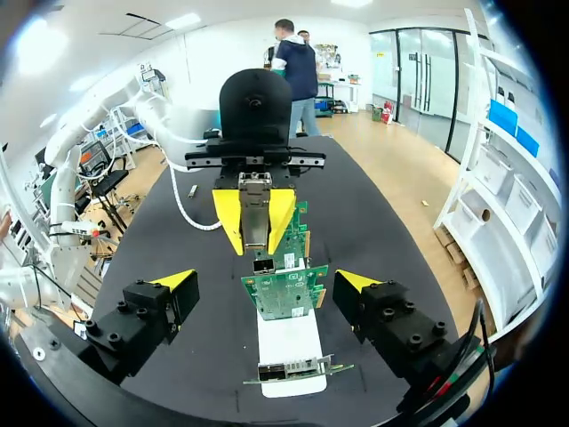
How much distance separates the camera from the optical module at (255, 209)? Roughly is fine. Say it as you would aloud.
eleven centimetres
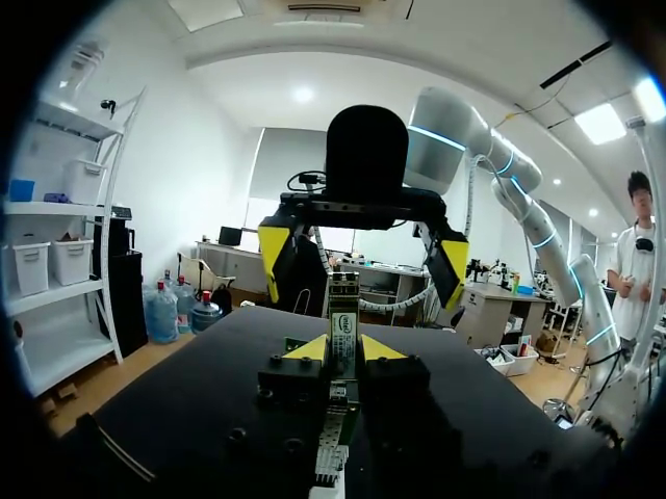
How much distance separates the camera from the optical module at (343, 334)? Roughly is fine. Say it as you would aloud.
ten centimetres
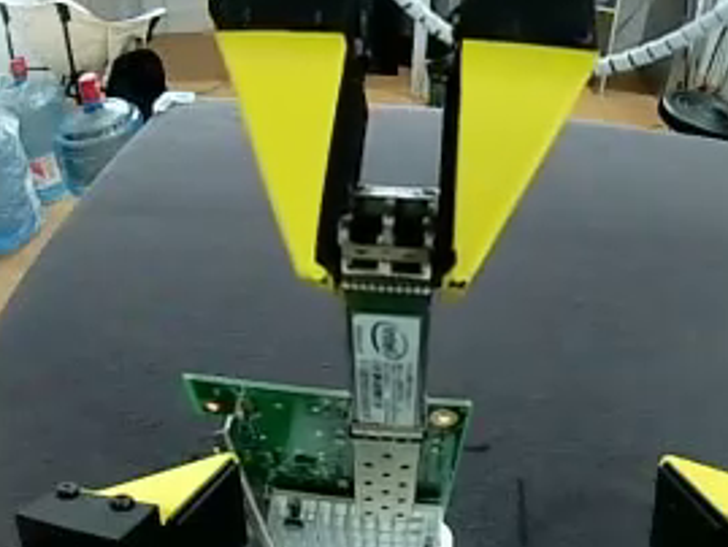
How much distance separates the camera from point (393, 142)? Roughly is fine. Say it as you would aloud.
fifty centimetres
